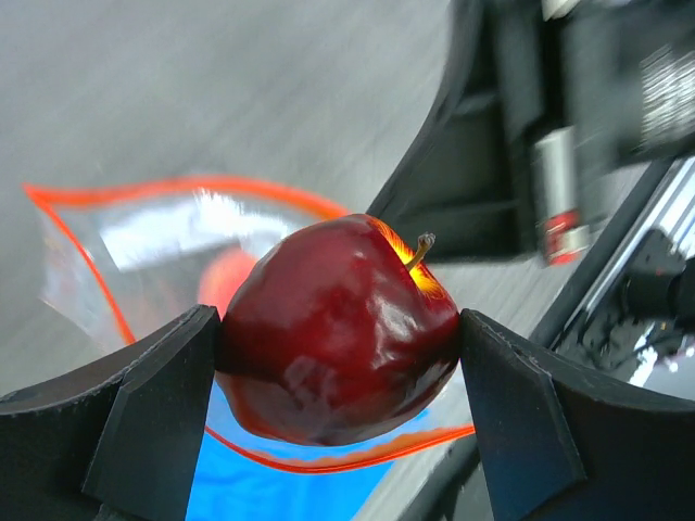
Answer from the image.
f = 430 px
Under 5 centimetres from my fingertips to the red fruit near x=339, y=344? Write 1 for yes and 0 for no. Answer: 1
